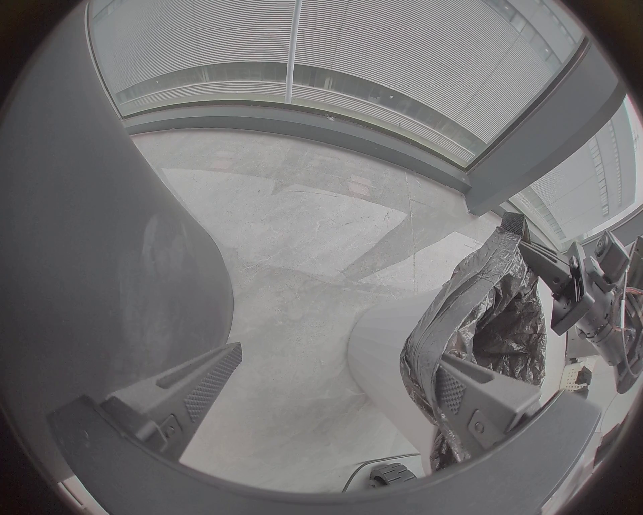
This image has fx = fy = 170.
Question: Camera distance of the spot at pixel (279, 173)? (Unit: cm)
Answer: Roughly 31.8 centimeters.

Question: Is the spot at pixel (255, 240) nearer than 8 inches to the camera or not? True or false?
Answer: False

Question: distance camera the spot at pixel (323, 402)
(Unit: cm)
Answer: It's about 26.4 centimeters away.

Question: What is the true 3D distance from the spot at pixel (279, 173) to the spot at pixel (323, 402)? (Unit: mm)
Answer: Somewhere around 444 millimeters.

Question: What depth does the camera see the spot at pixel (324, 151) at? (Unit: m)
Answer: About 0.357 meters.

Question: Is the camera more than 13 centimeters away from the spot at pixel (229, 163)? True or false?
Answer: True

